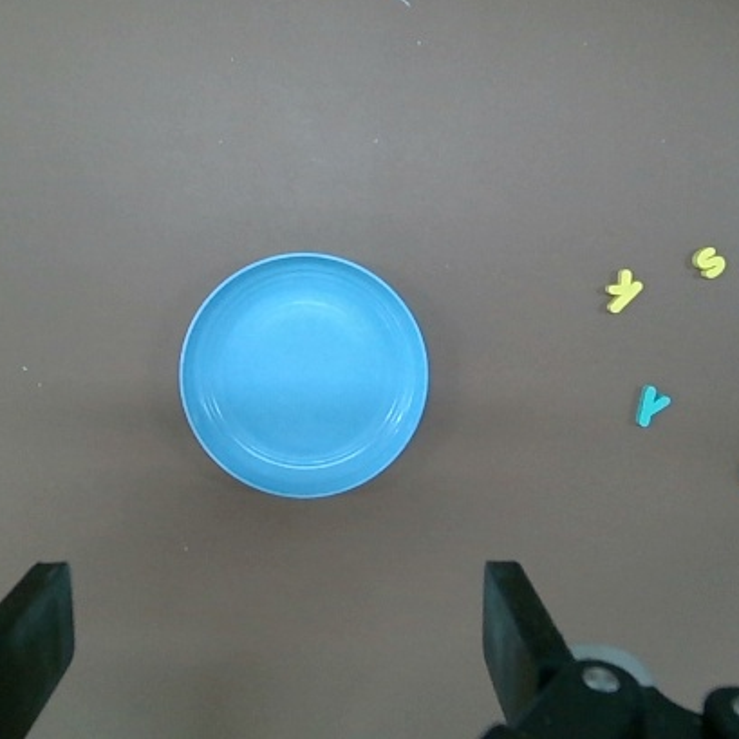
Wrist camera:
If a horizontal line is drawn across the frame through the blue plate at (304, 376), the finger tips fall below it.
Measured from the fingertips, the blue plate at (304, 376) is 41 cm away.
